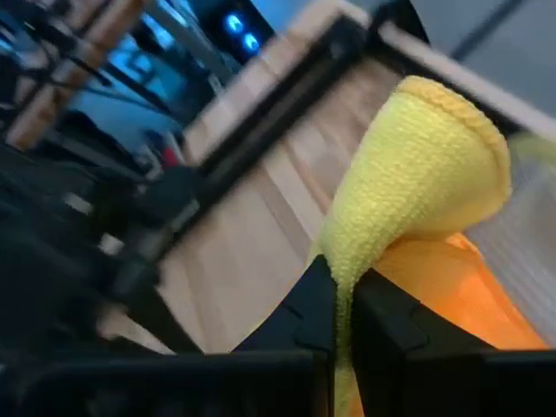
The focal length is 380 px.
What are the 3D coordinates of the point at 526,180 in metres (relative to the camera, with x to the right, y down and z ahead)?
(0.173, -0.020, 0.248)

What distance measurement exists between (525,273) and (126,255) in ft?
0.787

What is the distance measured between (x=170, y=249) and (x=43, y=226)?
37.7 centimetres

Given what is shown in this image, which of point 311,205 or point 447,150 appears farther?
point 311,205

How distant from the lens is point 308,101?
467mm

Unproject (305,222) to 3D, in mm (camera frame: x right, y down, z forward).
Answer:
(29, 15, 399)

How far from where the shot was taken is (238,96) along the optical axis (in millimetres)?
571

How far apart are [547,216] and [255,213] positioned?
0.301 m

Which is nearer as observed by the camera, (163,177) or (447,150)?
(447,150)

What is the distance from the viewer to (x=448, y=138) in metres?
0.090

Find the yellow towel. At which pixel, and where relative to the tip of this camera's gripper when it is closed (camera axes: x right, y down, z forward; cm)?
(341, 272), offset (-0.5, -0.3, -1.9)

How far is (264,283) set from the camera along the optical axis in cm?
40.2

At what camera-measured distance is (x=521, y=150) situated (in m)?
0.263

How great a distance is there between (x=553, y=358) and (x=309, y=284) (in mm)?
55

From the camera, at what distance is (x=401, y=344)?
6.0 centimetres

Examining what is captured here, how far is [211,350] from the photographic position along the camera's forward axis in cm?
41.2

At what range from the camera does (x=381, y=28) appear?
41.9 cm

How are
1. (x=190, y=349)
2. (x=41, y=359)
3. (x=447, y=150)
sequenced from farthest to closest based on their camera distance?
(x=190, y=349) > (x=41, y=359) > (x=447, y=150)
